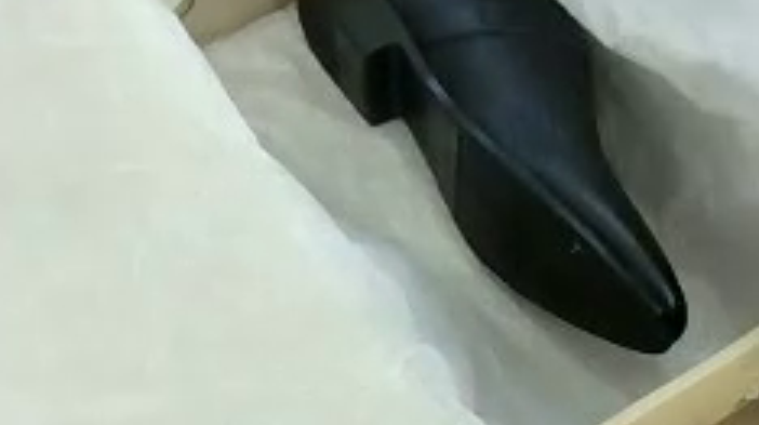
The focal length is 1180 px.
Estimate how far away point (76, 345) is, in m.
0.47
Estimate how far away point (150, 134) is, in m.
0.48
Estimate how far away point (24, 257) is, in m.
0.50
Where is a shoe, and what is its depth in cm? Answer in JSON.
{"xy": [433, 37], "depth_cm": 52.9}
